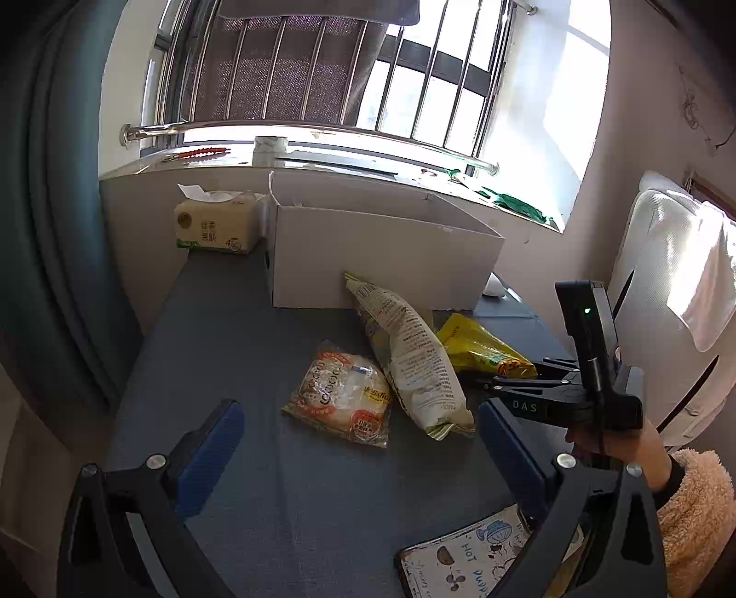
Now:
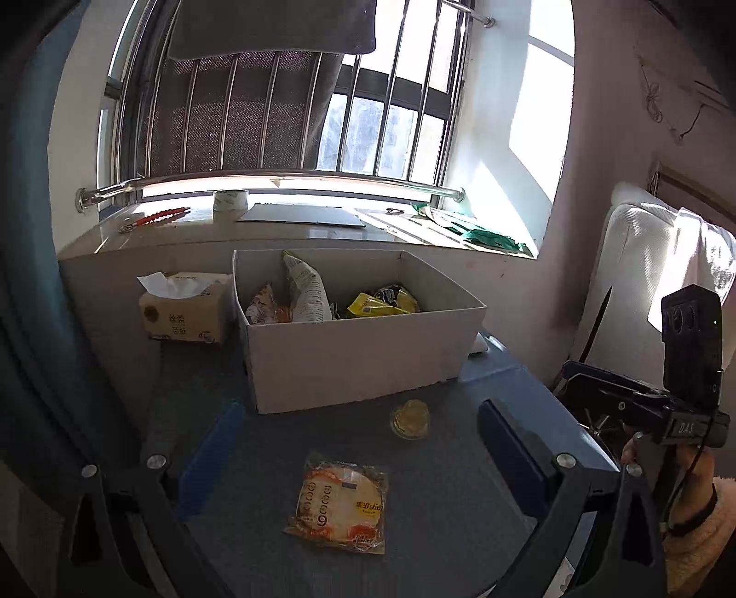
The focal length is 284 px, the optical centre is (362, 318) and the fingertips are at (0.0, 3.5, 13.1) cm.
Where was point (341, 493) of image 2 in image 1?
[349, 376]
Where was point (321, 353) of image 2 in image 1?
[343, 242]
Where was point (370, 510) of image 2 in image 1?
[378, 397]
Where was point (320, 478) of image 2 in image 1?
[330, 360]
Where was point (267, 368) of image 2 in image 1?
[290, 251]
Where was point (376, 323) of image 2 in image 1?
[398, 222]
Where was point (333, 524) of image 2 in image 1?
[336, 404]
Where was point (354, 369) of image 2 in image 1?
[374, 268]
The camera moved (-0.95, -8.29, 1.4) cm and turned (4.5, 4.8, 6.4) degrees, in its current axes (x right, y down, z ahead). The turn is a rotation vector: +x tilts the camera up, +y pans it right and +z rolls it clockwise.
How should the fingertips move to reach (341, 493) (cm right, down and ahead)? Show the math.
In image 1: (349, 376)
Lens distortion: too large to triangulate
Depth by eye ≈ 21.2 cm
Right of the camera ≈ -1.8 cm
Down from the camera ≈ 15.1 cm
From the fingertips = (right, down, depth) - fingertips = (-1.8, 15.1, 21.2) - (0.0, 3.5, 13.1) = (-1.8, 11.6, 8.1) cm
Between the fingers? no
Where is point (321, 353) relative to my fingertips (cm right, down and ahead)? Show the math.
In image 1: (343, 242)
Lens distortion: small
Without the rotation = (343, 242) rotated by (-4.5, -4.8, -6.4) degrees = (312, 269)
Disparity in y = 269 - 353 = -84 px
Pixels from centre = 269 - 318 = -49 px
Depth = (focal length · move down - pixels from centre · move ahead) / disparity = (284 · (-8.29) - (-49) · 1.4) / (-84) = (-2354.36 - (-68.6)) / (-84) = -2285.76 / (-84) = 27.2 cm
Right of the camera = (x - centre x) · depth / focal length = (321 - 362) · 27.2 / 284 = -3.9 cm
Down from the camera = (y - centre y) · depth / focal length = (353 - 318) · 27.2 / 284 = 3.4 cm
From the fingertips = (right, down, depth) - fingertips = (-3.9, 3.4, 27.2) - (0.0, 3.5, 13.1) = (-3.9, -0.1, 14.1) cm
Between the fingers? no
